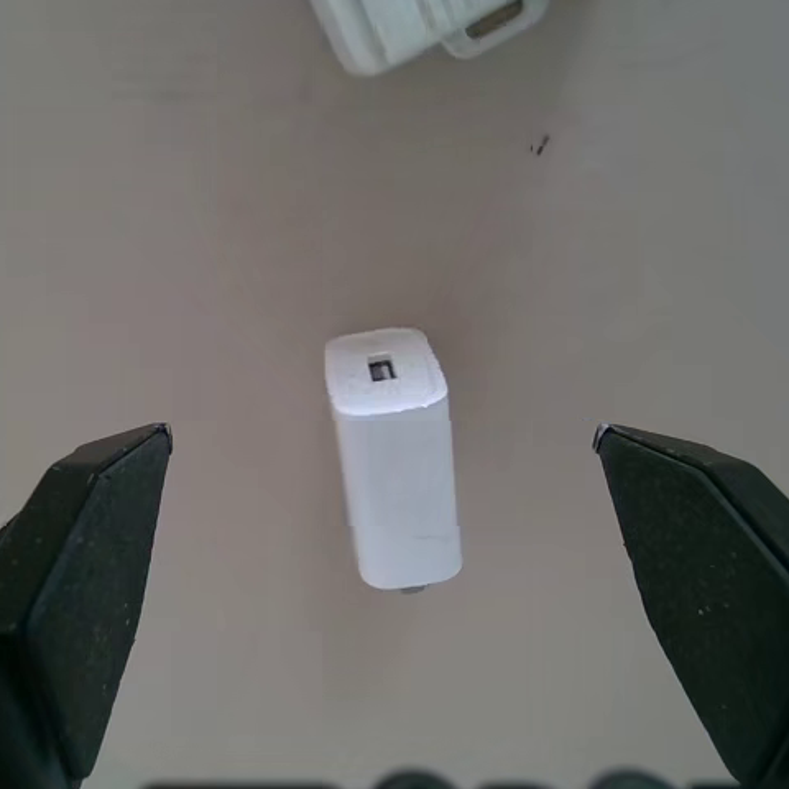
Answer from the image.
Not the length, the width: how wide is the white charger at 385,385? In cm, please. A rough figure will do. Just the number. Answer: 2
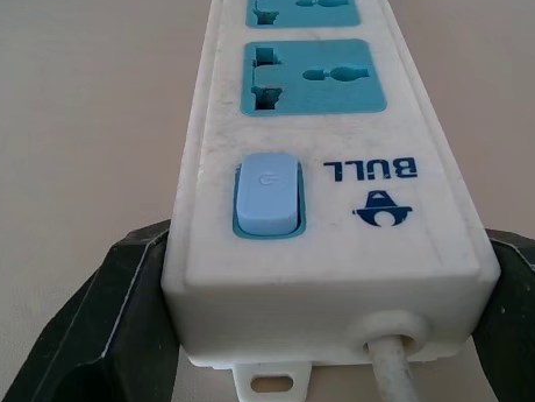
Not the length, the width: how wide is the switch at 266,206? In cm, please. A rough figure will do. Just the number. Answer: 1
